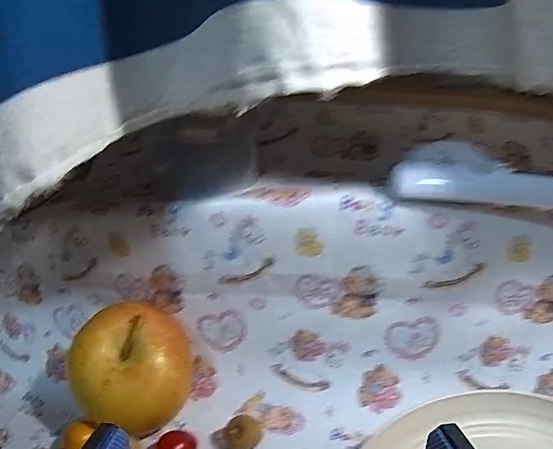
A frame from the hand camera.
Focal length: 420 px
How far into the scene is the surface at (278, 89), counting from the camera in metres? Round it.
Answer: 0.18m
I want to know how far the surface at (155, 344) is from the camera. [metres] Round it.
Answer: 0.24m
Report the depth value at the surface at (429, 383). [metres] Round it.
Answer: 0.26m
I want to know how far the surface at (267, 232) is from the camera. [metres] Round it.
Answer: 0.26m
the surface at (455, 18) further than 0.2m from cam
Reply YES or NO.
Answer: YES
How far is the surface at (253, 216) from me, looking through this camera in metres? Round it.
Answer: 0.25m
